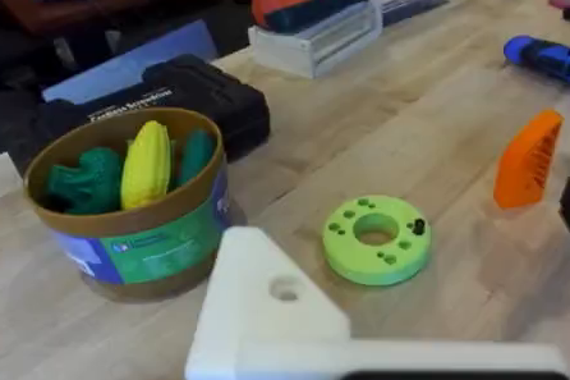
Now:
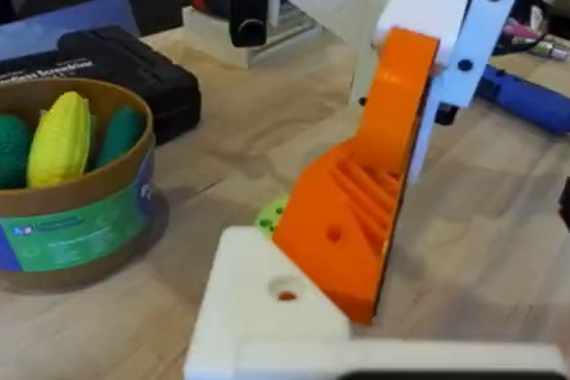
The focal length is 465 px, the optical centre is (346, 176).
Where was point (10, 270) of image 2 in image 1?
[115, 283]
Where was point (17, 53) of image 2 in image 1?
[115, 86]
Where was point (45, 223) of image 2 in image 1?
[138, 240]
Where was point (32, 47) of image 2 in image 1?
[123, 82]
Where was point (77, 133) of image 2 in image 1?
[159, 158]
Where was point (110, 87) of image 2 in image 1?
[185, 113]
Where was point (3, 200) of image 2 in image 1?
[102, 222]
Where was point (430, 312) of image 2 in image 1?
[504, 308]
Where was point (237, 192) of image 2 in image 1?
[307, 199]
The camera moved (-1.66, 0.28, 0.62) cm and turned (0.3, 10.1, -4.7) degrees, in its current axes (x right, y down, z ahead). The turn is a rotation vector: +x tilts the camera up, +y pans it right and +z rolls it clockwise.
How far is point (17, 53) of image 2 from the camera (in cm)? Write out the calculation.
Match in image 1: (115, 86)
Lens distortion: small
Corrected for the turn = (115, 86) rotated by (-0.3, -10.1, 4.7) degrees = (12, 54)
Parallax in x = 12 - 17 = -5 px, too small to triangulate
Depth ≈ 131.9 cm
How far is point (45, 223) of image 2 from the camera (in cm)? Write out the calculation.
Match in image 1: (138, 240)
Lens distortion: small
Corrected for the turn = (138, 240) rotated by (-0.3, -10.1, 4.7) degrees = (24, 227)
Parallax in x = 24 - 45 = -21 px
Pixels from centre = 24 - 346 = -322 px
Depth = (focal length × move right - pixels from centre × move ahead) / parallax = (465 × (-1.66) - (-322) × 0.62) / (-21) = (-771.9 - (-199.64)) / (-21) = -572.26 / (-21) = 27.3 cm
